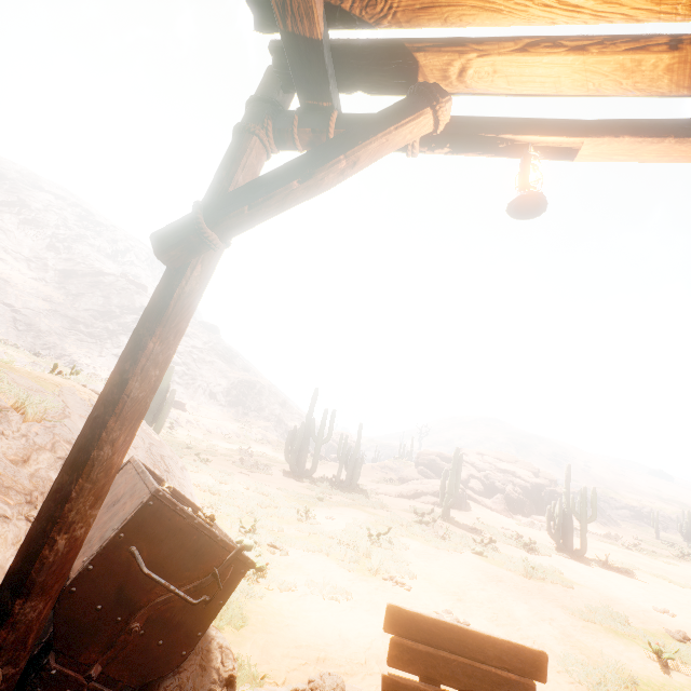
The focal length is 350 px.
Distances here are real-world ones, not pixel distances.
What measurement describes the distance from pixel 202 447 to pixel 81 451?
24777 millimetres

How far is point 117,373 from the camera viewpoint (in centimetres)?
216

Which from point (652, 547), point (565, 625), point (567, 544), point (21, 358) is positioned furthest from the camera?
point (652, 547)

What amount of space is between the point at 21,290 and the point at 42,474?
2127 inches

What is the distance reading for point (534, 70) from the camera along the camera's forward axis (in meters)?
2.23

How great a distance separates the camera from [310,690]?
301 cm

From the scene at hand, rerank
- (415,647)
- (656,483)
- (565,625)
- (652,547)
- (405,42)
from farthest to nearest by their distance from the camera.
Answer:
1. (656,483)
2. (652,547)
3. (565,625)
4. (415,647)
5. (405,42)

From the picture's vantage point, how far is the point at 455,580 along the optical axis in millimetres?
8172

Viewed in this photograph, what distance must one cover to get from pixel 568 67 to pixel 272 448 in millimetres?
34181

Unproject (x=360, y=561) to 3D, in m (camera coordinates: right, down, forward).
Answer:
(0.33, 4.94, 7.88)

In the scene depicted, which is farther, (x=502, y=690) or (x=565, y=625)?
(x=565, y=625)

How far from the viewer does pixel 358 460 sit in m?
20.3

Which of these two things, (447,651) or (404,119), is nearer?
(404,119)

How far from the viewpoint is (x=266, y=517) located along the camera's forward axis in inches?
393

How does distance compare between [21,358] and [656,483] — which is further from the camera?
[656,483]

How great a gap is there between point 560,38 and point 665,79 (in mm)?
705

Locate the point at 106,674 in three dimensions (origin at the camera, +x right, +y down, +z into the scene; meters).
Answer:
(-1.49, 2.05, 2.15)

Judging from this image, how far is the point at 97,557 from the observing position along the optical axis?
218cm

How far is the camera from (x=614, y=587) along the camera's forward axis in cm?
1102

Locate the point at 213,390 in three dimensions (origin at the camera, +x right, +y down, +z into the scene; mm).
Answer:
(-18746, 6351, 48969)

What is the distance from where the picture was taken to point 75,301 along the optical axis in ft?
159

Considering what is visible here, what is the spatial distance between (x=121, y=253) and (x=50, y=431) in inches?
3318

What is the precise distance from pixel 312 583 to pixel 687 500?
95105 millimetres
